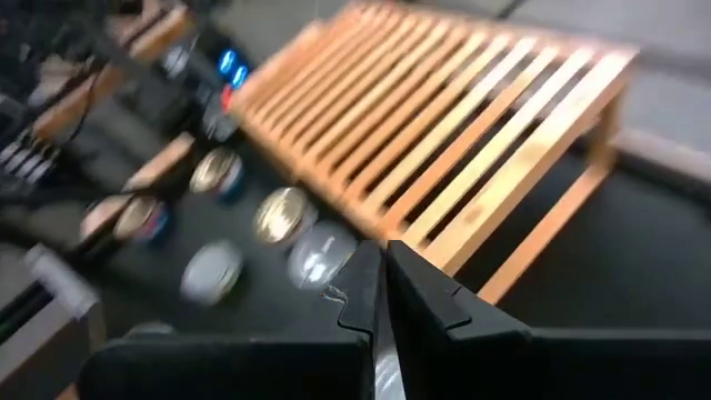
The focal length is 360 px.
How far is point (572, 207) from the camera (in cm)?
39.7
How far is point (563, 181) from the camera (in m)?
0.418
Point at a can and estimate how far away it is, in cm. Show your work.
Pixel: (287, 216)
Edges: (265, 199), (301, 235)
Apparent span = sqrt((301 - 265)^2 + (235 - 199)^2) = 51 px
Real span ≈ 7.7 cm
Distance = focal length * real span / apparent span = 360 * 7.7 / 51 = 54.4 cm
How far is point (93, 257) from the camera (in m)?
0.689
